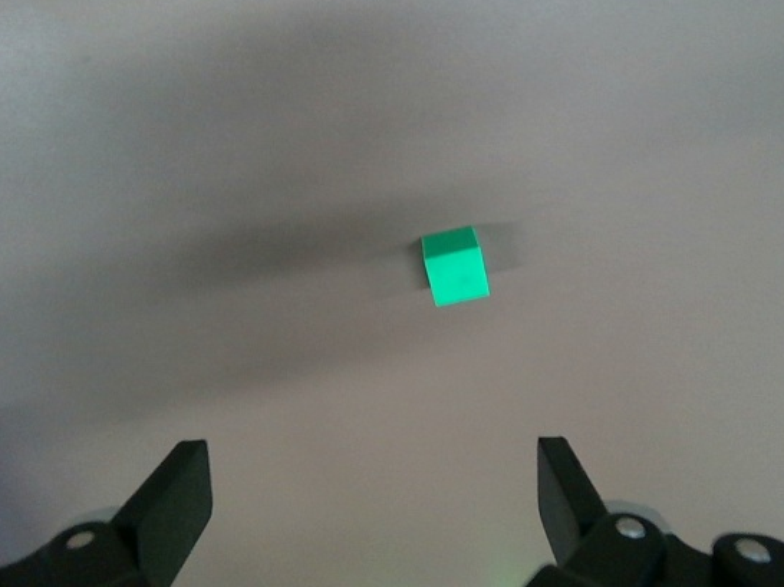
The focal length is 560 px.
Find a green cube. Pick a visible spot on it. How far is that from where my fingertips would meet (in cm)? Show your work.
Where the fingertips would meet: pixel (374, 447), depth: about 16.4 cm
Green cube: pixel (454, 257), depth: about 34.6 cm
Ahead = object depth - fingertip depth = 34.6 - 16.4 = 18.2 cm
Right of the fingertips: about 3.8 cm
Down from the fingertips: about -5.2 cm
Total distance = sqrt(ahead^2 + right^2 + down^2) = sqrt(18.2^2 + 3.8^2 + (-5.2)^2) = 19.3 cm
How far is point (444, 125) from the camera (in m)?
0.34
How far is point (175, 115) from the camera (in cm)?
33.1
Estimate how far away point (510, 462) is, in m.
0.46
